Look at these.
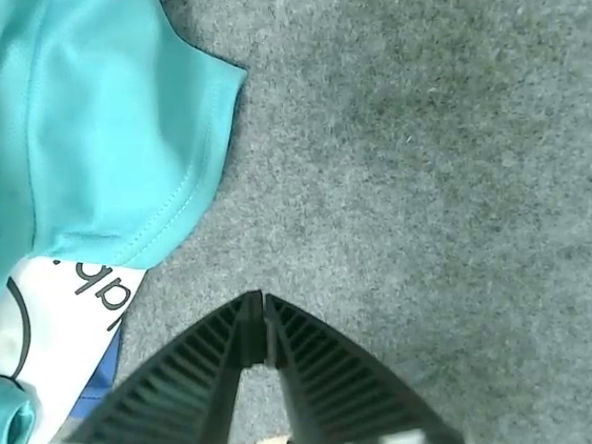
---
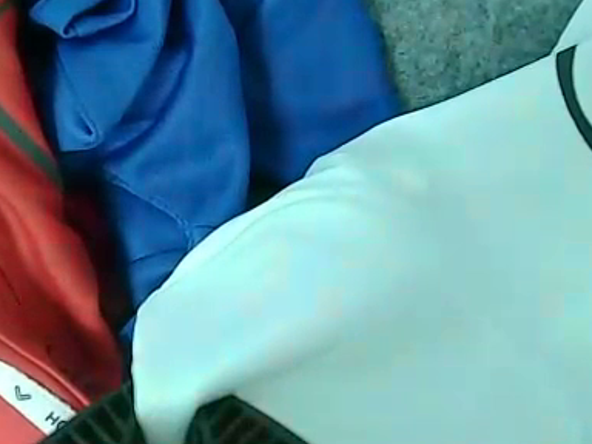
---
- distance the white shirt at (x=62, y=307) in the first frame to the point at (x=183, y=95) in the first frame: 4 inches
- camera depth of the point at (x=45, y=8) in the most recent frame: 7 inches
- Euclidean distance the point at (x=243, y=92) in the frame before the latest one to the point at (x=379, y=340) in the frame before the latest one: 5 inches
